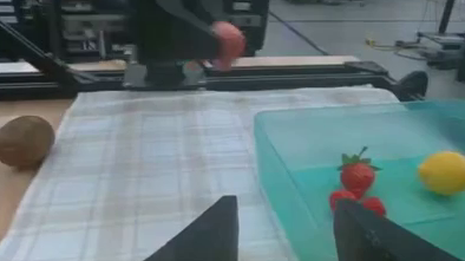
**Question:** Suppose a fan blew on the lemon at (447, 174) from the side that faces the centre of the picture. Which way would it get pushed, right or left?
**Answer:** Right

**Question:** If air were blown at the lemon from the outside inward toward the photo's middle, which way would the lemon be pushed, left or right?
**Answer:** Left

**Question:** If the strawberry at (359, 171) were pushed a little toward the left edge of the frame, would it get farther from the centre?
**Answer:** No

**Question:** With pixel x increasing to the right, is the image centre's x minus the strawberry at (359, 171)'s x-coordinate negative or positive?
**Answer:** Negative

